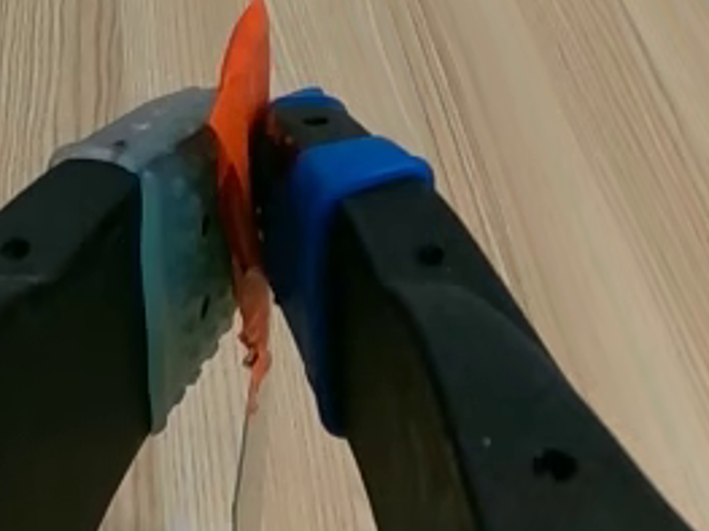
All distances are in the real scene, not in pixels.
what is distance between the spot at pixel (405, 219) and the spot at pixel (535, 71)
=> 537 millimetres
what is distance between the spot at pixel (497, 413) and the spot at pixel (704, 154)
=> 567 millimetres
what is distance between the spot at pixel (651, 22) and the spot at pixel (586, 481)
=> 641 millimetres
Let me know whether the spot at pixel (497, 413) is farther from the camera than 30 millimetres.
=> yes
